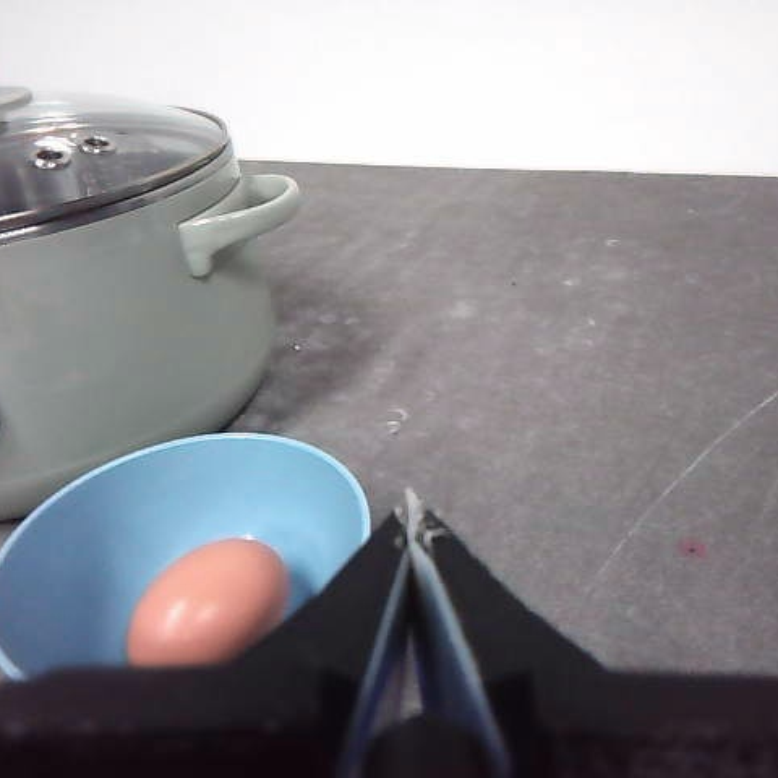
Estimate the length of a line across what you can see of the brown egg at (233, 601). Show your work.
True size ~ 5.0 cm
Endpoints: (135, 605), (287, 599)
Size in pixels = sqrt((287 - 135)**2 + (605 - 599)**2) = 152 px
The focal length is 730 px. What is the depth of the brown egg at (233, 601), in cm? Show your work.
Distance = focal length * true size / size in pixels = 730 * 5.0 / 152 = 24.0 cm
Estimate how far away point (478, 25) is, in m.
0.71
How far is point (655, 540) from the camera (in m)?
0.30
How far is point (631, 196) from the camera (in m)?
0.67
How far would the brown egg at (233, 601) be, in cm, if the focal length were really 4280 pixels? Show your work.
Distance = focal length * true size / size in pixels = 4280 * 5.0 / 152 = 140.8 cm
